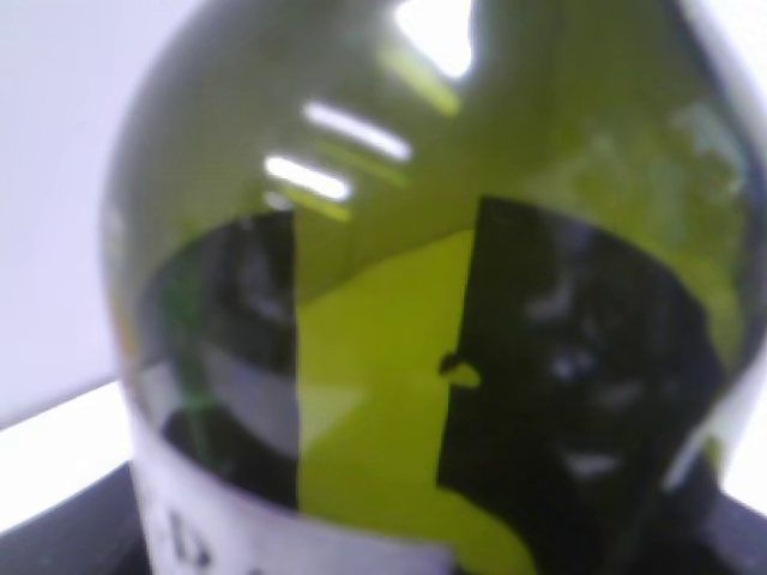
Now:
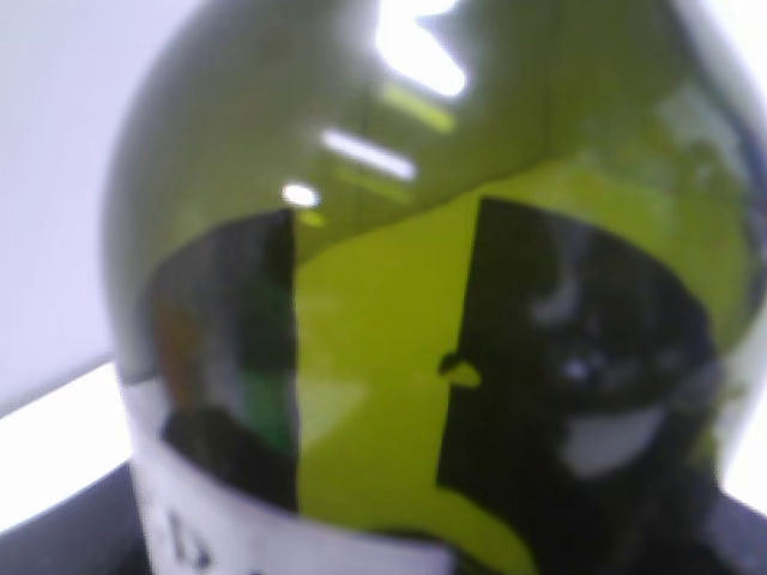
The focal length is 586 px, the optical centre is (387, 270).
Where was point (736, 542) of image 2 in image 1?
on the gripper
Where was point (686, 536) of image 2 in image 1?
on the gripper
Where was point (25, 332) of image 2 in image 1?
[97, 341]
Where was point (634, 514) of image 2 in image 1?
on the gripper
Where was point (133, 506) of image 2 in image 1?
on the gripper
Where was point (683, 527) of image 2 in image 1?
on the gripper
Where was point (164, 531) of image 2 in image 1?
on the gripper
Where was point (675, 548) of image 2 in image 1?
on the gripper
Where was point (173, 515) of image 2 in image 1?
on the gripper
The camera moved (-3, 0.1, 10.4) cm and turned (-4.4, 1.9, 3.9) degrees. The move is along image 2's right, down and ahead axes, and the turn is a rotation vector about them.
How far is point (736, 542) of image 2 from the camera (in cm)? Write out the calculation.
Match in image 1: it moves with the camera, so can't triangulate
Estimated depth ~ 6.7 cm
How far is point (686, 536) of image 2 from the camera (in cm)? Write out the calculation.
Match in image 1: it moves with the camera, so can't triangulate
Estimated depth ~ 6.9 cm
